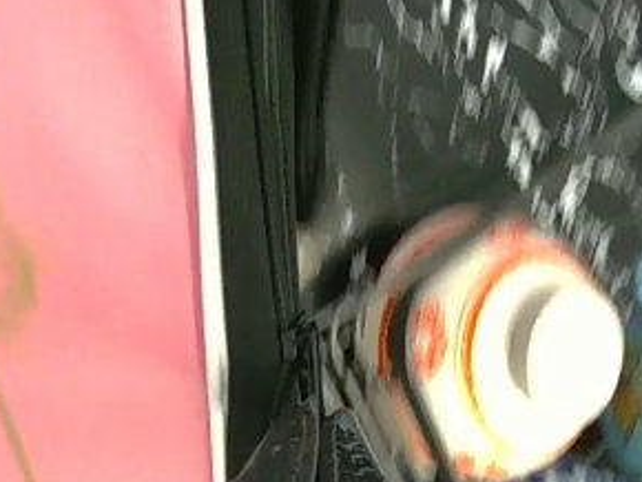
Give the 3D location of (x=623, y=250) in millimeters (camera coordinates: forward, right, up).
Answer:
(450, 158, -5)

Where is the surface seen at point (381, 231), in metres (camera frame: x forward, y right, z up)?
(0.380, 0.027, 0.004)

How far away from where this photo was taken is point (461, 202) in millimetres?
402

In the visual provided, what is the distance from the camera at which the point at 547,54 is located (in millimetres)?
433

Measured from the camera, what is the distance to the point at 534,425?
0.320m

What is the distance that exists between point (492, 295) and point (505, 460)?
67 millimetres

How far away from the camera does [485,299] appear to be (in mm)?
317

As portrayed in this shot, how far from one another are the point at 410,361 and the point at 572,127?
0.182m

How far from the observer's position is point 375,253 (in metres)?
0.378

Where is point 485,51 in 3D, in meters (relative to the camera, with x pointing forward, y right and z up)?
(0.414, 0.078, 0.088)

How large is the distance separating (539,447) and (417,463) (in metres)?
0.047

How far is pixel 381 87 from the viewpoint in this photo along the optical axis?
385 millimetres

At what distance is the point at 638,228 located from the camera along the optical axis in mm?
456

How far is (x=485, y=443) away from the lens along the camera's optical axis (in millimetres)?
321

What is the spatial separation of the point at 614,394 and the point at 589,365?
8.8 centimetres

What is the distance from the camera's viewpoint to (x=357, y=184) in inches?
14.79
